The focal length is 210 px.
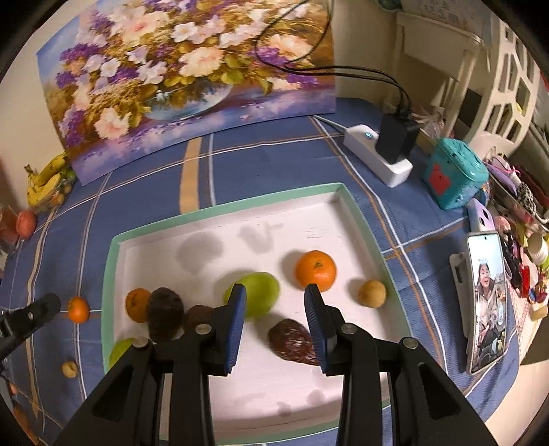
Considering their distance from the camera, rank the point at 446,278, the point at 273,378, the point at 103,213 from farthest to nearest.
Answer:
the point at 103,213, the point at 446,278, the point at 273,378

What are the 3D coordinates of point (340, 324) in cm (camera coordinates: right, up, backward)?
(2.8, -3.8, -8.1)

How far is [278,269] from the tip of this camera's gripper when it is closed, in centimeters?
8.0

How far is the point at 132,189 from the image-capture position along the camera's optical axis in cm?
28.9

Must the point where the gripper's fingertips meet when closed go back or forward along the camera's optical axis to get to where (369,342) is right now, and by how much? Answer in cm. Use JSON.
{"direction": "back", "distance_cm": 6.3}

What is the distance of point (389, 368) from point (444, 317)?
181 millimetres

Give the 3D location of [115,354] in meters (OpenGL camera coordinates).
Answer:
(-0.152, -0.115, -0.135)

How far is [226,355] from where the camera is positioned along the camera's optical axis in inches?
2.64

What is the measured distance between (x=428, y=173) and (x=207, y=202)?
1.061 feet

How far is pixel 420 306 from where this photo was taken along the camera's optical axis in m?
0.175

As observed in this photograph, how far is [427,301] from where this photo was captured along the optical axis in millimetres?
176

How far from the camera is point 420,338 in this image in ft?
0.516

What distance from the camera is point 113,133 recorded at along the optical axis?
0.282m

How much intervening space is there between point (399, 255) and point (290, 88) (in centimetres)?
33.0

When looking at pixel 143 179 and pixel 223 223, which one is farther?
pixel 143 179

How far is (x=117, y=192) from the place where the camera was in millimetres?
292

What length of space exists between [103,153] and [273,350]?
460 mm

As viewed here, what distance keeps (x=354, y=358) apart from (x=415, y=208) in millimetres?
253

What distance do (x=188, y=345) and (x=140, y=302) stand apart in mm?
146

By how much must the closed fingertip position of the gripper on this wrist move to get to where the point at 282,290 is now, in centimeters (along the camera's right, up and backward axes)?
(0.8, -1.6, -6.9)

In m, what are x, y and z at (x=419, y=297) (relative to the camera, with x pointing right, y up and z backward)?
(0.157, -0.067, -0.180)

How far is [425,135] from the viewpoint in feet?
1.075

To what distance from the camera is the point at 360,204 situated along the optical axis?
0.791 feet

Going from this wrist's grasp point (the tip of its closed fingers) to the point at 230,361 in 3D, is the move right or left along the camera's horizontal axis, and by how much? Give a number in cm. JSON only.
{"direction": "left", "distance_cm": 1.7}

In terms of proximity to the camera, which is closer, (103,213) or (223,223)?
(223,223)

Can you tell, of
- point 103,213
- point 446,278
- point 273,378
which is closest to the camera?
point 273,378
